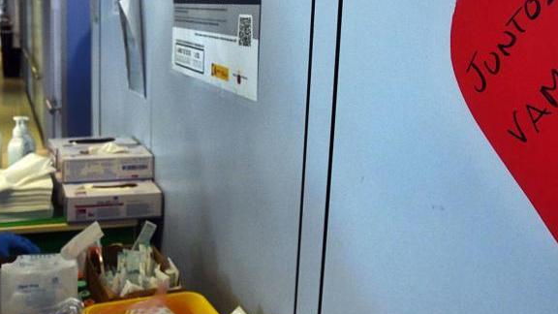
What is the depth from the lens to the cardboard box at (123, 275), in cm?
151.0
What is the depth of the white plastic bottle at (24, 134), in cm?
256.4
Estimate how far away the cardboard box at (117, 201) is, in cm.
204.3
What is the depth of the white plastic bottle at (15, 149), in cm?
251.2
